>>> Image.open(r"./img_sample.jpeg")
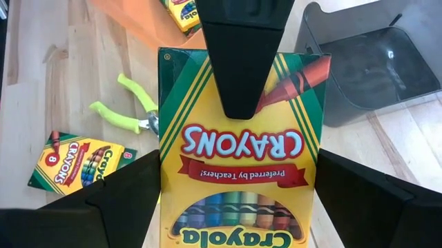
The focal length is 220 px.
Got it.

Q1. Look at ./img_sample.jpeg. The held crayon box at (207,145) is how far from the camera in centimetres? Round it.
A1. 9

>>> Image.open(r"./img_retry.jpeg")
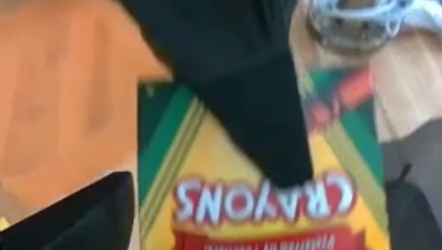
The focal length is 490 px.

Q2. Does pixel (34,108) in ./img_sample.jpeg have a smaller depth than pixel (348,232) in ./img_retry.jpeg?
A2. No.

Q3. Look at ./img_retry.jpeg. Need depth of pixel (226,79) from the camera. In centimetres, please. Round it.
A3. 13

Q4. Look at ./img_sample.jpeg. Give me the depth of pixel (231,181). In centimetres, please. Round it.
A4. 9

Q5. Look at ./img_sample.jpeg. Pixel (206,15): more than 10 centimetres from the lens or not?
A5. No.

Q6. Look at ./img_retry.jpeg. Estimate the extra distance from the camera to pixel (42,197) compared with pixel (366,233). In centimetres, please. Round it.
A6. 25

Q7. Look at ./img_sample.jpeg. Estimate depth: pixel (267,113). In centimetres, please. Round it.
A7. 9

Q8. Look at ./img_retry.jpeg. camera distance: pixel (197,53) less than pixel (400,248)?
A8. Yes.

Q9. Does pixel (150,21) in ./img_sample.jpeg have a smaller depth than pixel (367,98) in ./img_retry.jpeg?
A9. No.

